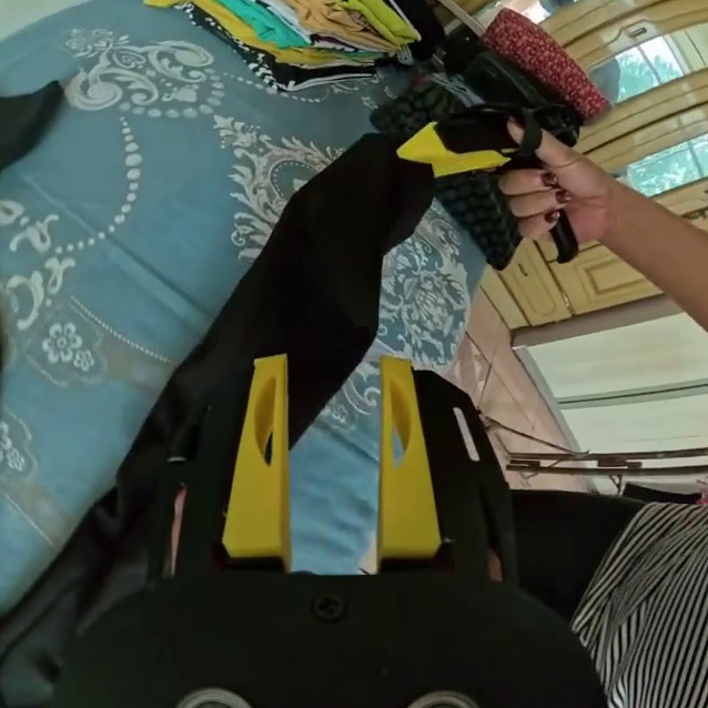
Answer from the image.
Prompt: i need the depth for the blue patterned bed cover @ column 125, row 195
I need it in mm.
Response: 284 mm.

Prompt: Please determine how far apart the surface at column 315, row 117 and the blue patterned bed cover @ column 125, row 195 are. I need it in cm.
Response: 36.8 cm.

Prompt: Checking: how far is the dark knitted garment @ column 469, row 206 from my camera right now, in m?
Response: 0.602 m.

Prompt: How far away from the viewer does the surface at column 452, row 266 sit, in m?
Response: 0.586 m.

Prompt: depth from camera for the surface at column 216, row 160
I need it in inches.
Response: 14.1 in.

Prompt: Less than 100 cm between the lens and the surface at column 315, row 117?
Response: Yes.

